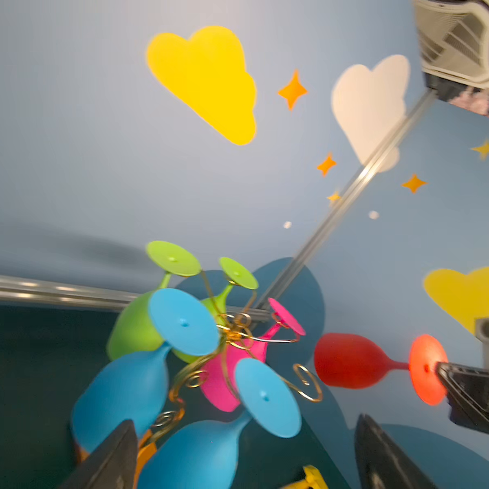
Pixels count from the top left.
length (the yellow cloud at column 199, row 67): 19.0 centimeters.
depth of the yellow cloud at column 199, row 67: 45.6 centimeters.
